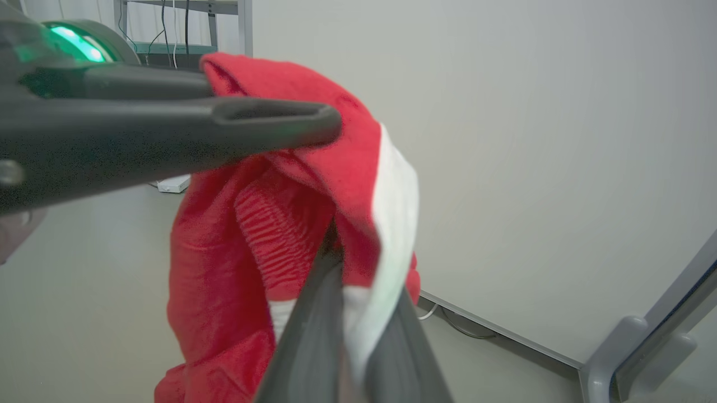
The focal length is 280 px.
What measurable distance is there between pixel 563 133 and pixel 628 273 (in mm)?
279

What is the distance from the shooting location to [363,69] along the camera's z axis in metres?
0.564

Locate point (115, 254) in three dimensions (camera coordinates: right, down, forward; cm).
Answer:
(-70.4, 16.3, 77.9)

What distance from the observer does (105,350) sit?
0.541 metres

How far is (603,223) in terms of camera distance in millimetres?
454

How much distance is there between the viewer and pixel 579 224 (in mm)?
471

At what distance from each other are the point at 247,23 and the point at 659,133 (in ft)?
2.750

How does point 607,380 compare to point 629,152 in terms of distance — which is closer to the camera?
point 629,152

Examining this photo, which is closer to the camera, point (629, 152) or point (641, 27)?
point (641, 27)

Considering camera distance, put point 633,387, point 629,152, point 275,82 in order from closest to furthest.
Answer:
point 275,82 < point 629,152 < point 633,387

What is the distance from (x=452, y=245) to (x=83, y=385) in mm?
778

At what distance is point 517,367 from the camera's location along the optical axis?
2.053 ft

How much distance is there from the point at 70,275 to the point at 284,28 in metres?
0.845

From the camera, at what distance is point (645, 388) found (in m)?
0.491

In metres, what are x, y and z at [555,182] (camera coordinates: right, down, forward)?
(0.346, -0.029, 0.468)

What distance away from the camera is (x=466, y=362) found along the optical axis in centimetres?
62.5

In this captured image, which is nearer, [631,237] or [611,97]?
[611,97]

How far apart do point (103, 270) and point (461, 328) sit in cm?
97.3

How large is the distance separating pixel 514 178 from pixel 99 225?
1213 millimetres

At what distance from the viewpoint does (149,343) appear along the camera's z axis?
0.567 meters

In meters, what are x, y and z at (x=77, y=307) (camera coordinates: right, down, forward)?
(-0.661, 0.257, 0.615)

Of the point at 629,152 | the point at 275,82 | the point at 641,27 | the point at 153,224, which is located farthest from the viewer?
the point at 153,224

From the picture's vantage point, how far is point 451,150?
0.537 m
